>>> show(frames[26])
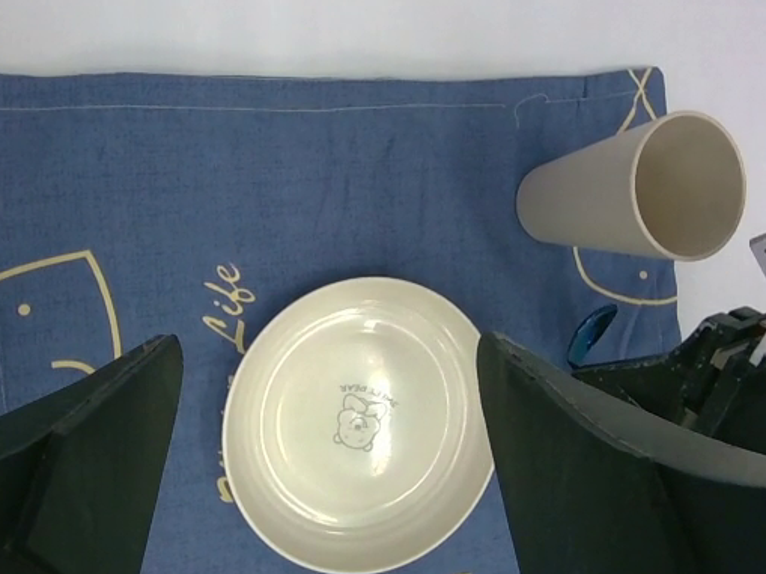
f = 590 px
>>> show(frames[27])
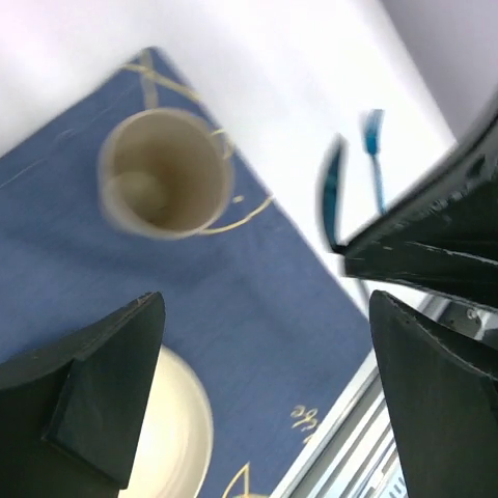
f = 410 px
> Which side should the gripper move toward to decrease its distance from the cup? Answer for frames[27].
left
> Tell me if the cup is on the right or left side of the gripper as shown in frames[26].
right
